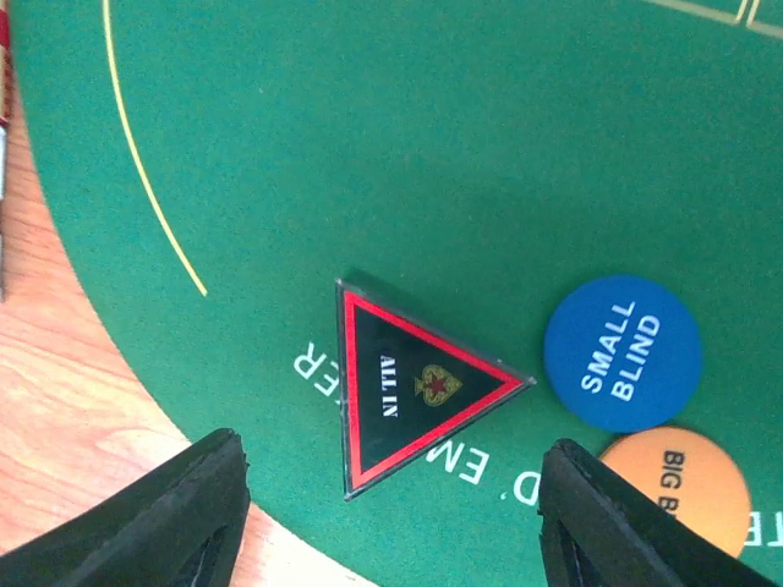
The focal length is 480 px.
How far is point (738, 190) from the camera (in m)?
0.152
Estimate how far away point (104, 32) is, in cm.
16.7
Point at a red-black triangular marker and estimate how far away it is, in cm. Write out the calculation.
Location: (414, 385)
Edge pixels: (343, 390), (534, 383)
Size in the image = sqrt((534 - 343)^2 + (390 - 383)^2) = 191 px
True size: about 5.8 cm
Depth = focal length * true size / size in the image = 480 * 5.8 / 191 = 14.6 cm
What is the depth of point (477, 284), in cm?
15.5
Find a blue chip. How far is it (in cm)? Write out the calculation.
Location: (620, 341)
Edge pixels: (623, 275), (623, 432)
Size in the image = 432 - 275 = 157 px
True size: about 4.8 cm
Depth = focal length * true size / size in the image = 480 * 4.8 / 157 = 14.7 cm
